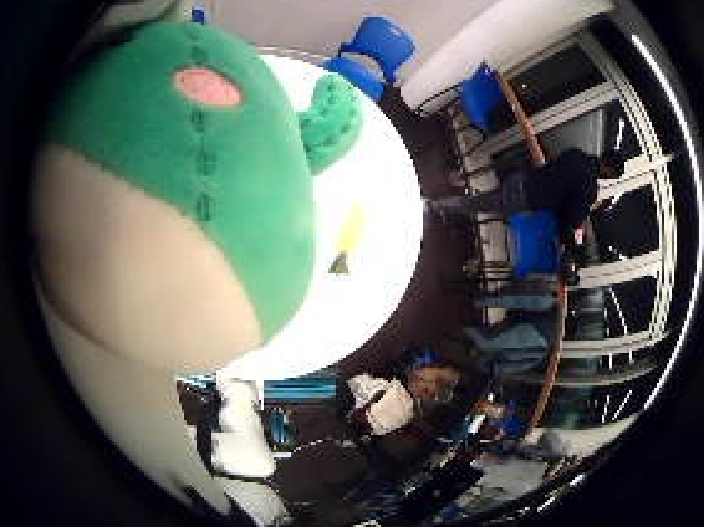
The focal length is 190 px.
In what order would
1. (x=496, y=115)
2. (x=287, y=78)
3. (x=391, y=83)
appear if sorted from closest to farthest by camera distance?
1. (x=287, y=78)
2. (x=391, y=83)
3. (x=496, y=115)

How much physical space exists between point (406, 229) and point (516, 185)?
919mm

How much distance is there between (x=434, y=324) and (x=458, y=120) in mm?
2780

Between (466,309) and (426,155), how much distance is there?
6.159ft

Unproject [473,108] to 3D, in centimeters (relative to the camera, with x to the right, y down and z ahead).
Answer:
(97.4, -116.6, 92.6)

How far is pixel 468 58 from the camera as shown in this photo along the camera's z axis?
733mm

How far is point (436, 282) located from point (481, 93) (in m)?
1.735

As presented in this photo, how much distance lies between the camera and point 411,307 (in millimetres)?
1616

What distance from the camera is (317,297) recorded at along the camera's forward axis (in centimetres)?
51.2

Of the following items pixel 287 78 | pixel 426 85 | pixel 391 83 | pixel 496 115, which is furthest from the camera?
pixel 496 115

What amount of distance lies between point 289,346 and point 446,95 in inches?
92.34

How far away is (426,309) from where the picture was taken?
1696mm

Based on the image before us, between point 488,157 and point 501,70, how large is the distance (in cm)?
128.9

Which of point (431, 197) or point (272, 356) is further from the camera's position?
point (431, 197)

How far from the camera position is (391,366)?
1.462 metres

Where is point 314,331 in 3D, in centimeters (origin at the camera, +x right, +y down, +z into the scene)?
(-10.1, 18.9, 50.6)

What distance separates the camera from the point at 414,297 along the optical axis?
5.358 feet

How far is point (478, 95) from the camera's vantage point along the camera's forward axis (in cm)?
82.1

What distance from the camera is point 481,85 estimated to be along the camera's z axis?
0.744 m

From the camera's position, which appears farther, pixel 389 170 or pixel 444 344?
pixel 444 344

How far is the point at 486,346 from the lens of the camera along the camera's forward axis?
1049mm

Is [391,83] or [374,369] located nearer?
[391,83]

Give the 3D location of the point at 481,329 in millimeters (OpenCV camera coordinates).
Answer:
(910, 532, 1168)
